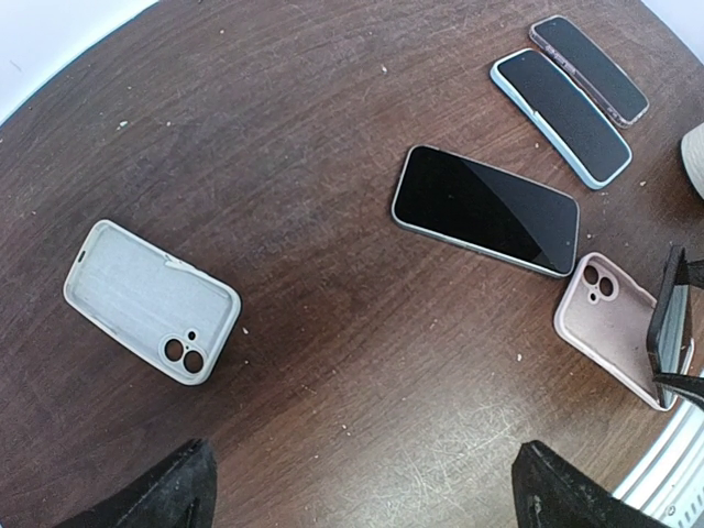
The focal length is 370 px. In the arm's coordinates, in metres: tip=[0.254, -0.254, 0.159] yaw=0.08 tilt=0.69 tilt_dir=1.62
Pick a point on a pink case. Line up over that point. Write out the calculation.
Pink case: at (614, 321)
Spot straight below the gripper: (360, 412)
Offset right in the image ≈ 0.205 m
Offset up in the image ≈ 0.057 m
Image right, in the arm's axes = (cos(yaw), sin(yaw)) = (cos(0.08), sin(0.08)) = (0.997, 0.080)
Image up, in the arm's axes = (-sin(yaw), cos(yaw)) = (-0.080, 0.997)
Move = offset right × image right + offset up × image up = 0.205 × (0.997, 0.080) + 0.057 × (-0.080, 0.997) = (0.200, 0.073) m
New position = tip + move = (0.254, -0.254) + (0.200, 0.073) = (0.454, -0.181) m
Distance to move = √(0.200² + 0.073²) = 0.213 m
Already lined up (within 0.02 m)? 0.213 ≥ 0.02, so no
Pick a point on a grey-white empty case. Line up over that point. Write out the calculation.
Grey-white empty case: at (149, 299)
Spot straight below the gripper: (360, 412)
Offset right in the image ≈ -0.158 m
Offset up in the image ≈ 0.073 m
Image right, in the arm's axes = (cos(yaw), sin(yaw)) = (cos(0.08), sin(0.08)) = (0.997, 0.080)
Image up, in the arm's axes = (-sin(yaw), cos(yaw)) = (-0.080, 0.997)
Move = offset right × image right + offset up × image up = -0.158 × (0.997, 0.080) + 0.073 × (-0.080, 0.997) = (-0.163, 0.060) m
New position = tip + move = (0.254, -0.254) + (-0.163, 0.060) = (0.091, -0.194) m
Distance to move = √((-0.163)² + 0.060²) = 0.174 m
Already lined up (within 0.02 m)? 0.174 ≥ 0.02, so no
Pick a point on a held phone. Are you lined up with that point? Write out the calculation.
Held phone: at (668, 330)
Spot straight below the gripper: (360, 412)
Offset right in the image ≈ 0.186 m
Offset up in the image ≈ 0.039 m
Image right, in the arm's axes = (cos(yaw), sin(yaw)) = (cos(0.08), sin(0.08)) = (0.997, 0.080)
Image up, in the arm's axes = (-sin(yaw), cos(yaw)) = (-0.080, 0.997)
Move = offset right × image right + offset up × image up = 0.186 × (0.997, 0.080) + 0.039 × (-0.080, 0.997) = (0.182, 0.054) m
New position = tip + move = (0.254, -0.254) + (0.182, 0.054) = (0.436, -0.200) m
Distance to move = √(0.182² + 0.054²) = 0.190 m
Lined up (within 0.02 m)? 0.190 ≥ 0.02, so no
